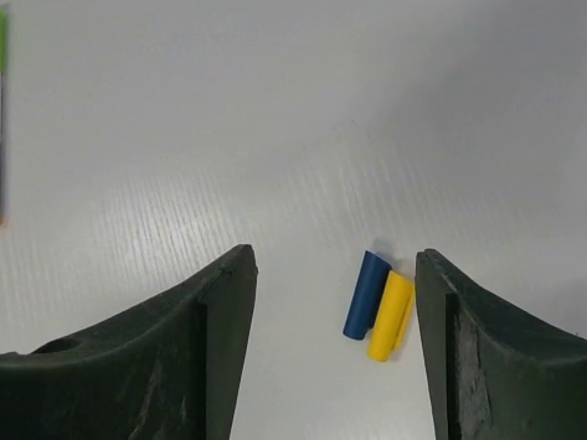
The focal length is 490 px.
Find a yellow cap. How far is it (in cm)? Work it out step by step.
Position in the image: (398, 294)
Endpoints: (380, 361), (404, 278)
Apparent span = √((404 − 380)² + (361 − 278)²) = 86 px
Physical span ≈ 4.0 cm
Depth = focal length × physical span / apparent span = 490 × 4.0 / 86 = 22.8 cm
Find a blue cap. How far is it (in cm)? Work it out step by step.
Position in the image: (374, 273)
Endpoints: (355, 338), (378, 258)
Apparent span = √((378 − 355)² + (338 − 258)²) = 83 px
Physical span ≈ 3.9 cm
Depth = focal length × physical span / apparent span = 490 × 3.9 / 83 = 23.0 cm
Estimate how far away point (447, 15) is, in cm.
24.7
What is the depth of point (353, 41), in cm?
25.6
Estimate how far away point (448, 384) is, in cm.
9.8
